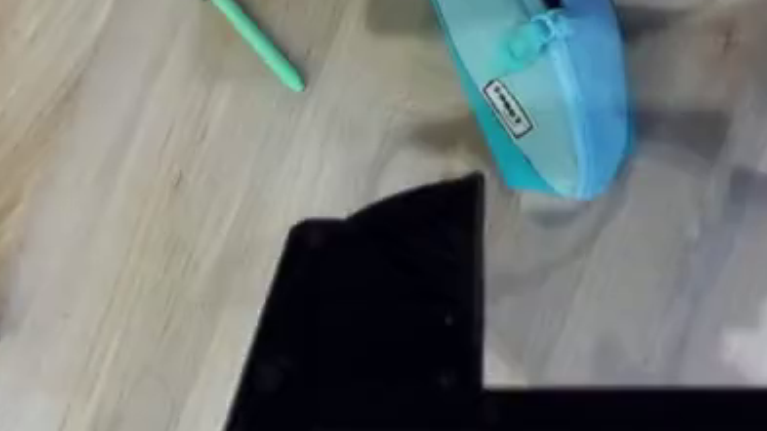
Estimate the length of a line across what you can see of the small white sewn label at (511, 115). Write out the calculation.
Actual size ≈ 3.1 cm
Edge pixels: (488, 83), (525, 133)
Size in pixels = √((525 - 488)² + (133 - 83)²) = 62 px
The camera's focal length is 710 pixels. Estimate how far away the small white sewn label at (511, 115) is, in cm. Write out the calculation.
Distance = focal length · actual size / size in pixels = 710 · 3.1 / 62 = 35.5 cm
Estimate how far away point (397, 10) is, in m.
0.41
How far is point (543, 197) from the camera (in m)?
0.40
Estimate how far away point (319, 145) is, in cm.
41.1
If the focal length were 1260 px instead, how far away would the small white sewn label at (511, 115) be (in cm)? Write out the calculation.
Distance = focal length · actual size / size in pixels = 1260 · 3.1 / 62 = 63.0 cm
